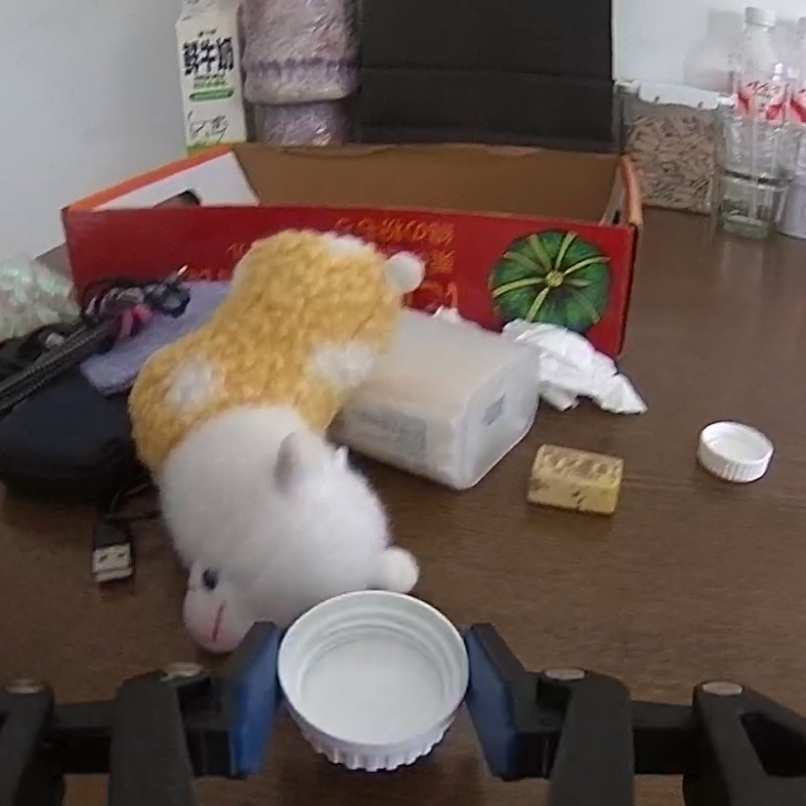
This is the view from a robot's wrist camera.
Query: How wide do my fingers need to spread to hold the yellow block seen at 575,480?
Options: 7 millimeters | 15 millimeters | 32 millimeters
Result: 32 millimeters
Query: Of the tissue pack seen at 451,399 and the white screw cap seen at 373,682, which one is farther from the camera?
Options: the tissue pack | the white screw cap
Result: the tissue pack
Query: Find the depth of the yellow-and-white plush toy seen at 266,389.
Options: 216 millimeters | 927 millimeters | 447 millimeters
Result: 216 millimeters
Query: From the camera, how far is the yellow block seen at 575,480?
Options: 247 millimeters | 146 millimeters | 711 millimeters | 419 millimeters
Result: 247 millimeters
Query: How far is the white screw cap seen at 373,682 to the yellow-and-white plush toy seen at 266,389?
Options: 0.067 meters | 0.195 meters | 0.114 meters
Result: 0.114 meters
